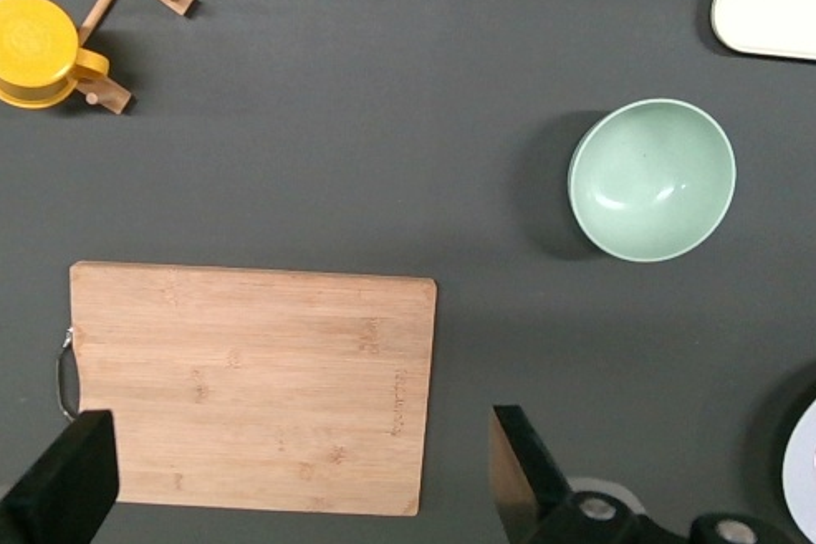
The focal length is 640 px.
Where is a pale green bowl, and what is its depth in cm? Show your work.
Pixel: (651, 171)
Endpoints: (652, 100), (652, 260)
Apparent span = 260 - 100 = 160 px
True span ≈ 13.5 cm
Depth = focal length * true span / apparent span = 640 * 13.5 / 160 = 54.0 cm
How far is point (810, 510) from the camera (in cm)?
61.2
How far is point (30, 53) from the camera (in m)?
0.450
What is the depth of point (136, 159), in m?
0.570
